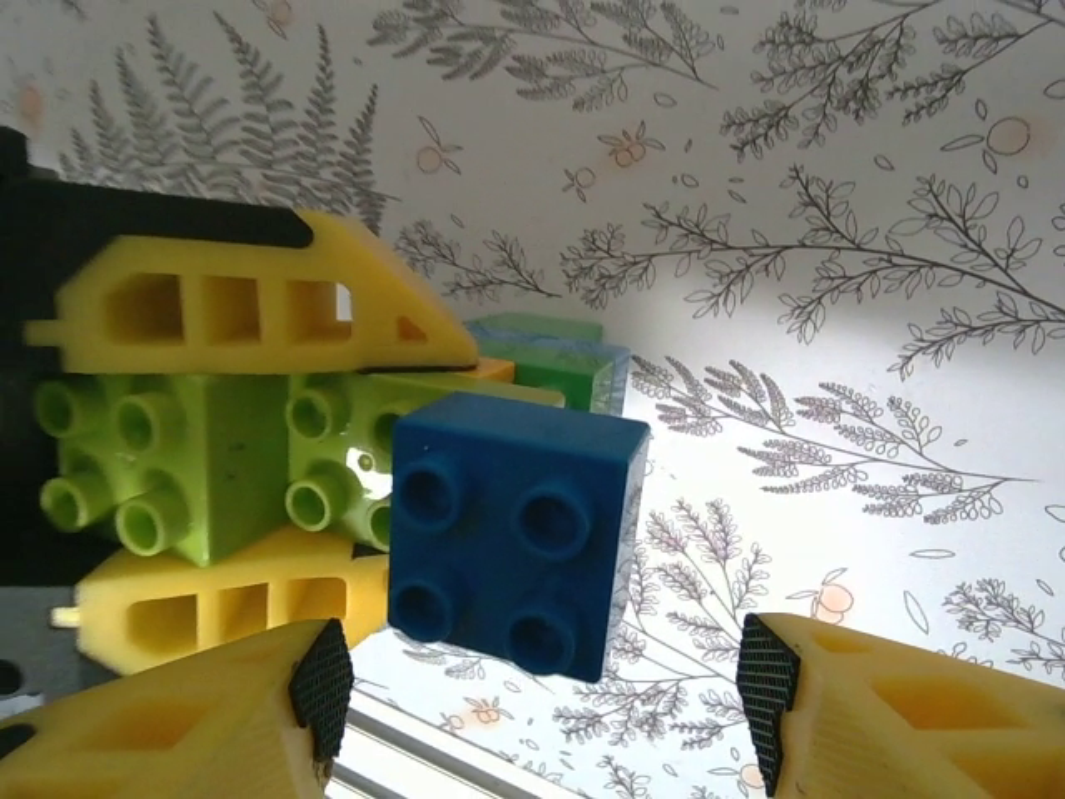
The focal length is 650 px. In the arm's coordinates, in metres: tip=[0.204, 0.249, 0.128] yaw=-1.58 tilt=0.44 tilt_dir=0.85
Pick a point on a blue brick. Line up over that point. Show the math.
Blue brick: pixel (518, 533)
Spot straight below the gripper: (545, 646)
Error right in the picture ≈ 0.001 m
Error up in the picture ≈ 0.021 m
Picture right, in the arm's axes = (cos(yaw), sin(yaw)) = (cos(-1.58), sin(-1.58)) = (-0.009, -1.000)
Picture up, in the arm's axes = (-sin(yaw), cos(yaw)) = (1.000, -0.009)
Move = error right * picture right + error up * picture up = 0.001 * (-0.009, -1.000) + 0.021 * (1.000, -0.009) = (0.021, -0.001) m
New position = tip + move = (0.204, 0.249) + (0.021, -0.001) = (0.225, 0.248) m
Length of the move = sqrt(0.021^2 + (-0.001)^2) = 0.021 m
Already lined up (within 0.02 m)? 0.021 >= 0.02, so no
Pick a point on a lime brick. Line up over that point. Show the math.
Lime brick: pixel (185, 458)
Spot straight below the gripper: (545, 646)
Error right in the picture ≈ -0.056 m
Error up in the picture ≈ 0.025 m
Picture right, in the arm's axes = (cos(yaw), sin(yaw)) = (cos(-1.58), sin(-1.58)) = (-0.009, -1.000)
Picture up, in the arm's axes = (-sin(yaw), cos(yaw)) = (1.000, -0.009)
Move = error right * picture right + error up * picture up = -0.056 * (-0.009, -1.000) + 0.025 * (1.000, -0.009) = (0.026, 0.056) m
New position = tip + move = (0.204, 0.249) + (0.026, 0.056) = (0.230, 0.305) m
Length of the move = sqrt(0.026^2 + 0.056^2) = 0.062 m
Already lined up (within 0.02 m)? 0.062 >= 0.02, so no
